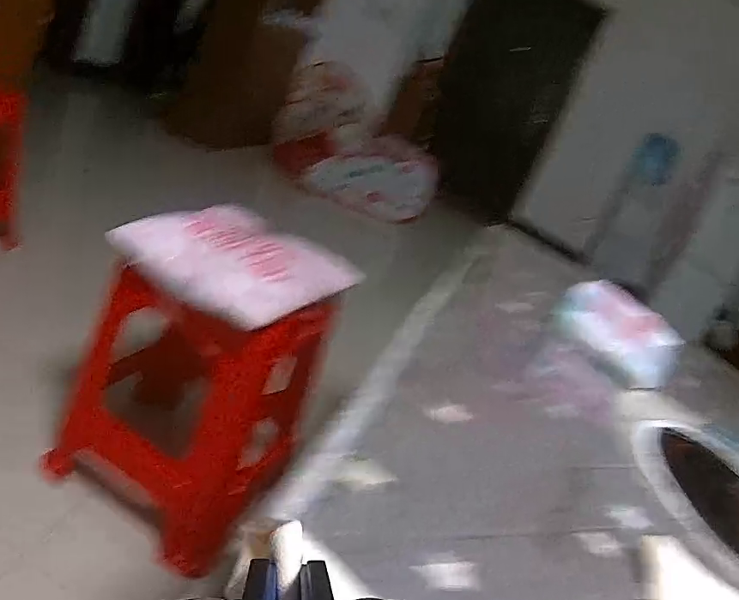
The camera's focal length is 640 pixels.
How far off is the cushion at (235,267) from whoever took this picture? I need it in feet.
2.8 ft, roughly.
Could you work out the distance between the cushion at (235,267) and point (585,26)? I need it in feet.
Around 14.7 ft, point to point.
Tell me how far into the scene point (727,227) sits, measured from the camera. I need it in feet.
13.5 ft or so.
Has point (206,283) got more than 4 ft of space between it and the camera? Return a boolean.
False
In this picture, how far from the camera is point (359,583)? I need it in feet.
Point (359,583) sits about 0.8 ft away.
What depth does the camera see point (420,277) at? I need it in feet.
Around 9.4 ft.
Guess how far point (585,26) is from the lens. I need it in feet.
The depth is 14.4 ft.
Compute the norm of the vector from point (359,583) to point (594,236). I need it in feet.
16.1 ft or so.
